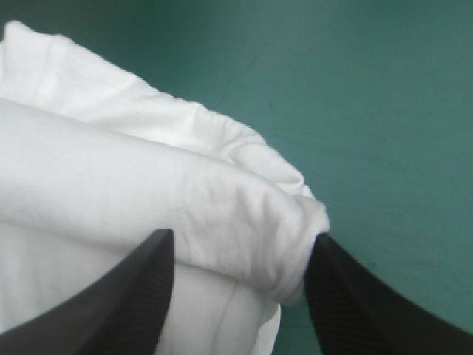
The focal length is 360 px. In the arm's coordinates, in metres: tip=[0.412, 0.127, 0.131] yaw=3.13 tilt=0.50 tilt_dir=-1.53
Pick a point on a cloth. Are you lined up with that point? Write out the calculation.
Cloth: pixel (111, 160)
Spot straight below the gripper: (239, 256)
Offset right in the picture ≈ -0.042 m
Offset up in the picture ≈ 0.031 m
Picture right, in the arm's axes = (cos(yaw), sin(yaw)) = (cos(3.13), sin(3.13)) = (-1.000, 0.012)
Picture up, in the arm's axes = (-sin(yaw), cos(yaw)) = (-0.012, -1.000)
Move = offset right · picture right + offset up · picture up = -0.042 · (-1.000, 0.012) + 0.031 · (-0.012, -1.000) = (0.042, -0.032) m
Goal = tip + move = (0.412, 0.127) + (0.042, -0.032) = (0.454, 0.095) m
Length of the move = √(0.042² + (-0.032)²) = 0.053 m
Lined up (within 0.02 m)? 0.053 ≥ 0.02, so no
